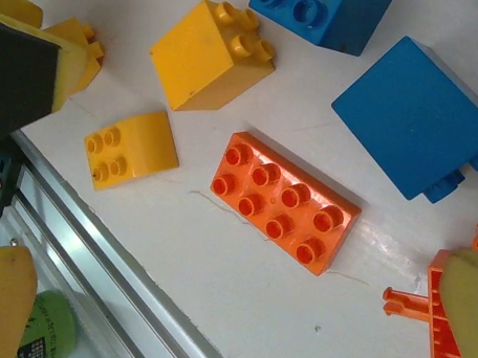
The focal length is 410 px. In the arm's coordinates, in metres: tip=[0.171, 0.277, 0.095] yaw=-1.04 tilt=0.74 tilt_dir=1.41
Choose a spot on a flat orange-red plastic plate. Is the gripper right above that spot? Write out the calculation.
Flat orange-red plastic plate: at (285, 200)
Where the gripper would land: (358, 204)
Error right in the picture: about -0.027 m
Error up in the picture: about 0.000 m
Picture right, in the arm's axes = (cos(yaw), sin(yaw)) = (cos(-1.04), sin(-1.04)) = (0.506, -0.862)
Picture up, in the arm's axes = (-sin(yaw), cos(yaw)) = (0.862, 0.506)
Move = error right * picture right + error up * picture up = -0.027 * (0.506, -0.862) + 0.000 * (0.862, 0.506) = (-0.014, 0.023) m
Target = tip + move = (0.171, 0.277) + (-0.014, 0.023) = (0.157, 0.300) m
Length of the move = sqrt((-0.014)^2 + 0.023^2) = 0.027 m
Lined up (within 0.02 m)? 0.027 >= 0.02, so no
